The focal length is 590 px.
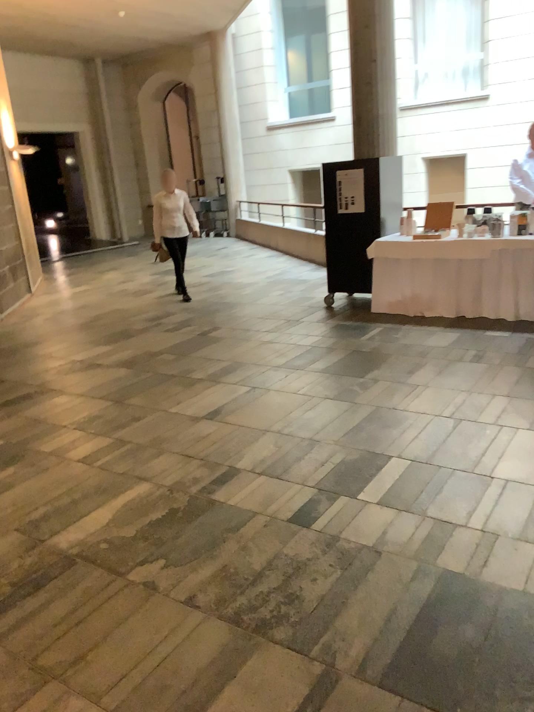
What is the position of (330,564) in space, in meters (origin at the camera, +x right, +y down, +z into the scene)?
(0.24, 0.81, 2.28)

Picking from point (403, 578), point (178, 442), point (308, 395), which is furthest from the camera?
point (308, 395)

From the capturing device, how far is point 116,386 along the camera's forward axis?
4.55 m

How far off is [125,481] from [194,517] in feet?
1.86

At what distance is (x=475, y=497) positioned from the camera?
263cm

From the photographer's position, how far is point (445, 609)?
2.00 meters

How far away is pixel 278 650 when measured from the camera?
1.88 m

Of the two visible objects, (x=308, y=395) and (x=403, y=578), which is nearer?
(x=403, y=578)

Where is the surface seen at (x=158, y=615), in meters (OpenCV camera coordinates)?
(-0.38, 0.92, 2.09)

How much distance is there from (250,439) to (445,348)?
2133 millimetres

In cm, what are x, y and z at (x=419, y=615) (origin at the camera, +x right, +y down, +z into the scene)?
(51, 87, 198)

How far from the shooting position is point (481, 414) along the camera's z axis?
138 inches

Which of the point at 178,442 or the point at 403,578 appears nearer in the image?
the point at 403,578

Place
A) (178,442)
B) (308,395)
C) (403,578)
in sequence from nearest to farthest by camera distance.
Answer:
(403,578) < (178,442) < (308,395)

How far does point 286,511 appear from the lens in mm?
2668

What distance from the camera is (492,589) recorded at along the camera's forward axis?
81.4 inches

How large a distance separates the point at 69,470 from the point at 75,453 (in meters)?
0.22

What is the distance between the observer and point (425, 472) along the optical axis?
114 inches

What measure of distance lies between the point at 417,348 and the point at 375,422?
1536mm

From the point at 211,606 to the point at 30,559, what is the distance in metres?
0.88

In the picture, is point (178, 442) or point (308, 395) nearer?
point (178, 442)

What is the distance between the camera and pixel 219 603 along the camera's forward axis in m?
2.11

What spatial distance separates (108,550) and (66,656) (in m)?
0.57
